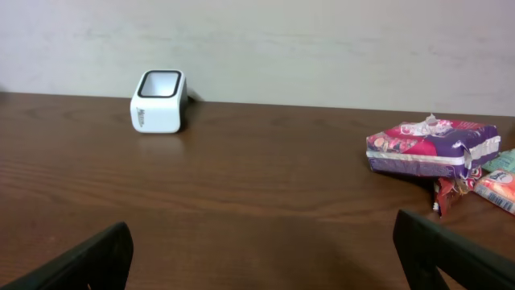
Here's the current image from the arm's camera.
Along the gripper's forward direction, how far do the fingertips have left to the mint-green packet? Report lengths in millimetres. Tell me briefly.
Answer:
248 millimeters more.
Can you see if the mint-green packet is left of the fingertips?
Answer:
no
